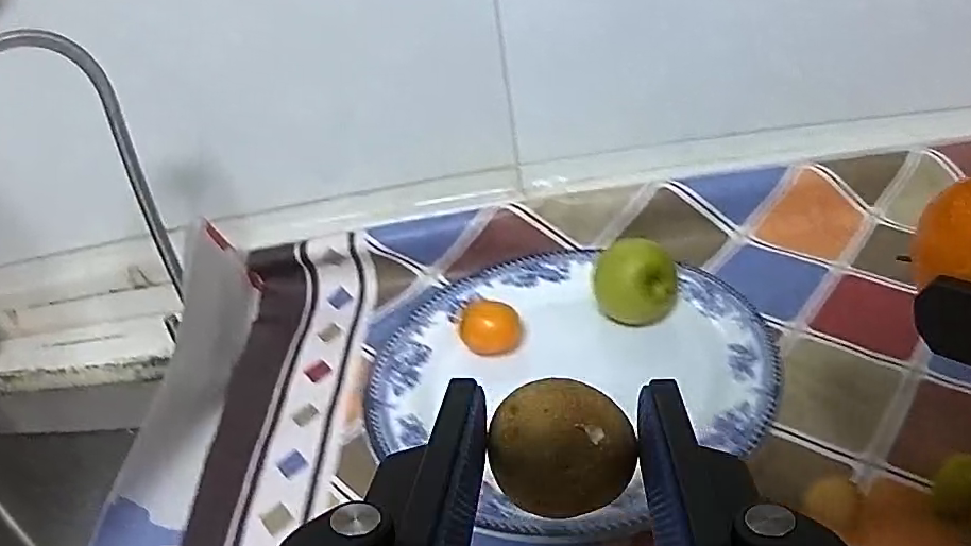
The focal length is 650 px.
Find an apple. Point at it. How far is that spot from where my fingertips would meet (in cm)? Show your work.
Where the fingertips would meet: pixel (559, 402), depth ≈ 13.1 cm
Apple: pixel (635, 282), depth ≈ 35.7 cm
Forward = object depth − fingertip depth = 35.7 − 13.1 = 22.6 cm
Right of the fingertips ≈ 4.1 cm
Down from the fingertips ≈ -0.7 cm
Distance = √(forward² + right² + down²) = √(22.6² + 4.1² + (-0.7)²) = 23.0 cm
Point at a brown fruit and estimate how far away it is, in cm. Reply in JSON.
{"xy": [561, 446], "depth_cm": 10.6}
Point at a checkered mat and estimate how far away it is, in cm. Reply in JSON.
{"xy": [867, 393], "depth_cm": 30.9}
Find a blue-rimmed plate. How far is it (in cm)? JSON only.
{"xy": [739, 361], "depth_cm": 32.9}
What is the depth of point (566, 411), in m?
0.11
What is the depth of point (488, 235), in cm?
43.4
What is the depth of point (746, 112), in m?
0.46
